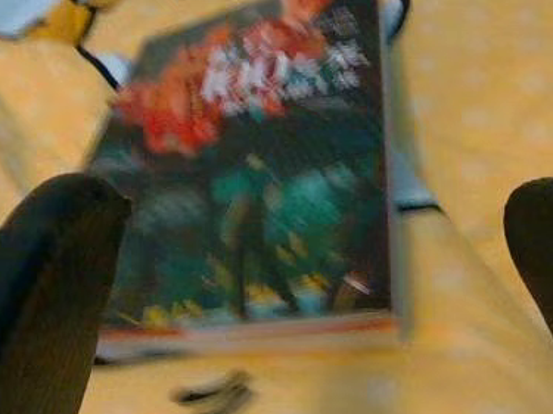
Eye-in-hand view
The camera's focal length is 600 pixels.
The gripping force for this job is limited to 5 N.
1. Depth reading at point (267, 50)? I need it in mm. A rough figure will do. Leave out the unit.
282
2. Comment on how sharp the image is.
The image is blurry, so the print on the cover can't be read clearly.
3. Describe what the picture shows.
A book with a dark, colorful cover lies on a yellow patterned cloth, with dark gripper fingers at the left and right edges.
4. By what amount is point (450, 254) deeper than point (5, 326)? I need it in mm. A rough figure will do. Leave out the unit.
148
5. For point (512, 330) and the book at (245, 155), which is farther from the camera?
book at (245, 155)
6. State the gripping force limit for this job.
5 N
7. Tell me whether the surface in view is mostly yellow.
Yes, mostly yellow.
